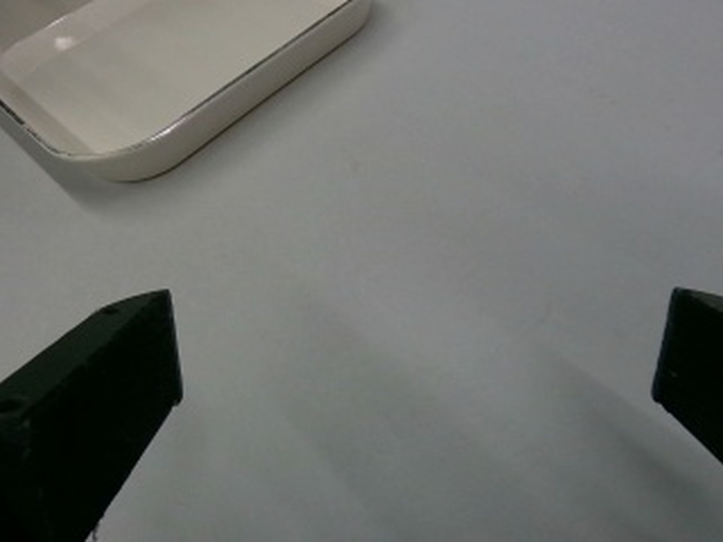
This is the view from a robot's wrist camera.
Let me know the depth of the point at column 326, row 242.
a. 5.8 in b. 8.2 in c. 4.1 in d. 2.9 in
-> a
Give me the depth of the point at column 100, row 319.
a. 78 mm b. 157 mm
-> a
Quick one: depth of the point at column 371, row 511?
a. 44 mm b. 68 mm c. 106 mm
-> c
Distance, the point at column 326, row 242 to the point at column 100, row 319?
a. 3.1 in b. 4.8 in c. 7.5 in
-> a
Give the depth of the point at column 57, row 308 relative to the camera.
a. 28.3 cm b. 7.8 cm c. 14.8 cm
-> c
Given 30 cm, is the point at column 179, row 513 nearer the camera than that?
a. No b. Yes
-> b
